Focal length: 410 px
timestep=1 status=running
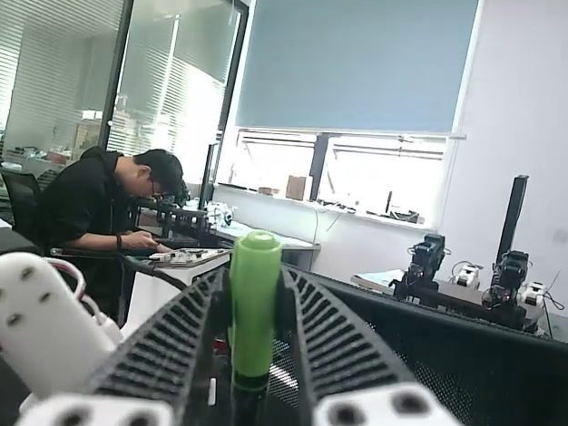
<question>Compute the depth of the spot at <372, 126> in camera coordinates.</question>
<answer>253 centimetres</answer>
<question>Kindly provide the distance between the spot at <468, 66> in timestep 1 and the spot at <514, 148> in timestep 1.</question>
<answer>51 centimetres</answer>
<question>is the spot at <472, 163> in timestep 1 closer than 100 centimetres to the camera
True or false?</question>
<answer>false</answer>
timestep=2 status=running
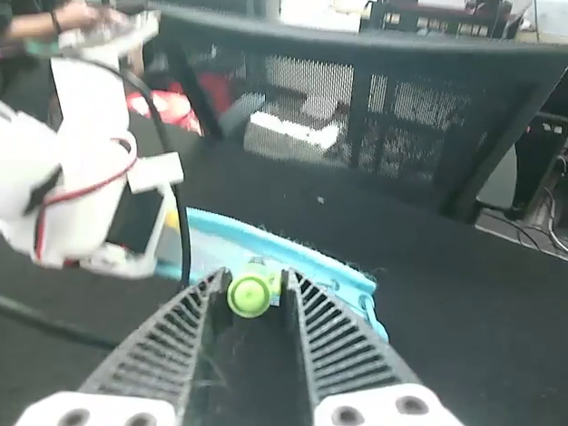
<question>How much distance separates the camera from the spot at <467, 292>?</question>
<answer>37 centimetres</answer>
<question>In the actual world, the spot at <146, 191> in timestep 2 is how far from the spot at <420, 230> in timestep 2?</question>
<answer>33 centimetres</answer>
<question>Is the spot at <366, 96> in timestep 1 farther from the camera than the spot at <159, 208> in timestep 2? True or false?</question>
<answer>true</answer>
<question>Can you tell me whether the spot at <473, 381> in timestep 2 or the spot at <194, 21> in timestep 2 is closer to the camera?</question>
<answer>the spot at <473, 381> in timestep 2</answer>
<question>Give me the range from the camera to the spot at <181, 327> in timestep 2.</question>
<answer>10 centimetres</answer>
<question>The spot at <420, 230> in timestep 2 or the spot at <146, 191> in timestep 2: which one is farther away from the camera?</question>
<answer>the spot at <420, 230> in timestep 2</answer>
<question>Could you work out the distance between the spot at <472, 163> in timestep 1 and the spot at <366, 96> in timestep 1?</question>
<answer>78 centimetres</answer>
